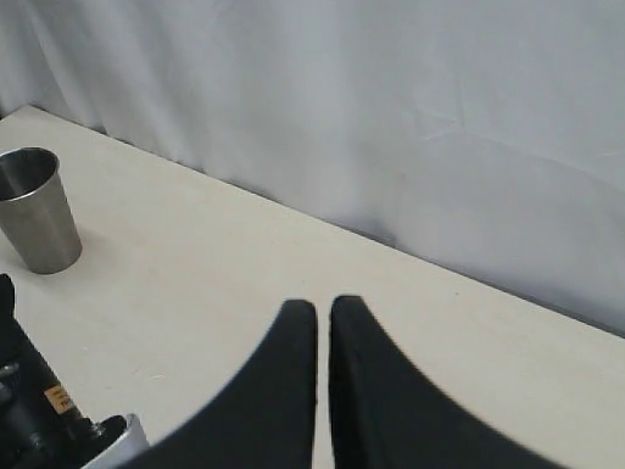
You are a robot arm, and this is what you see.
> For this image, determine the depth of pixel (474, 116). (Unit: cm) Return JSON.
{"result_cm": 55.0}
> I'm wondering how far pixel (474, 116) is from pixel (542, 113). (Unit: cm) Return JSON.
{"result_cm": 6.0}
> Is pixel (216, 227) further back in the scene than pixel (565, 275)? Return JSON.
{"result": true}
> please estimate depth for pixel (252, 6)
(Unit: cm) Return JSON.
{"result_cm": 59.6}
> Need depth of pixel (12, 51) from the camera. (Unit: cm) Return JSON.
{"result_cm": 87.4}
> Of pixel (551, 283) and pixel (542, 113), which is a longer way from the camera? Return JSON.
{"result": "pixel (551, 283)"}
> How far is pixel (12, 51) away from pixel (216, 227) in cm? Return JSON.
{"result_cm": 43.7}
